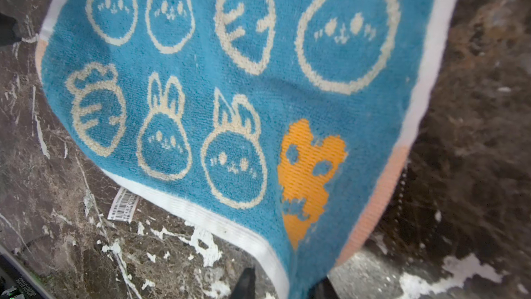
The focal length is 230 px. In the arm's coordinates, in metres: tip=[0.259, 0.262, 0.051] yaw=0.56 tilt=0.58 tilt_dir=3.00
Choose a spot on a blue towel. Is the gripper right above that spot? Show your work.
Blue towel: pixel (238, 66)
Spot straight below the gripper: (311, 234)
Gap right in the image ≈ -0.040 m
Gap up in the image ≈ 0.088 m
Image right, in the arm's axes = (cos(yaw), sin(yaw)) = (cos(0.56), sin(0.56)) = (0.847, 0.531)
Image up, in the arm's axes = (-sin(yaw), cos(yaw)) = (-0.531, 0.847)
Move = gap right · image right + gap up · image up = -0.040 · (0.847, 0.531) + 0.088 · (-0.531, 0.847) = (-0.081, 0.053) m
New position = tip + move = (0.259, 0.262) + (-0.081, 0.053) = (0.178, 0.315) m
Length of the move = √((-0.081)² + 0.053²) = 0.097 m
Lined up (within 0.02 m)? 0.097 ≥ 0.02, so no
